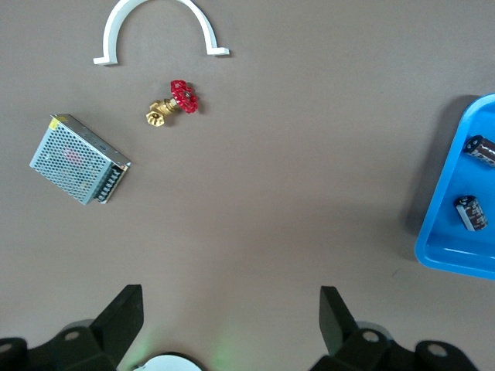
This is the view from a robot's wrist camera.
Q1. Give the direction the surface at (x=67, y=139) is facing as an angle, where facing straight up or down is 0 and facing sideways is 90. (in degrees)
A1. 4

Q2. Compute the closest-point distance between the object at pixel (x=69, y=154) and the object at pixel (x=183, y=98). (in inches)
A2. 3

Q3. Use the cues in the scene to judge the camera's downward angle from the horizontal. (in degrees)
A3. 72

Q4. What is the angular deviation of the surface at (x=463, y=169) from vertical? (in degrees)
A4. 89

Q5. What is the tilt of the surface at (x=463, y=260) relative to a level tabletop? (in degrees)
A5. 66

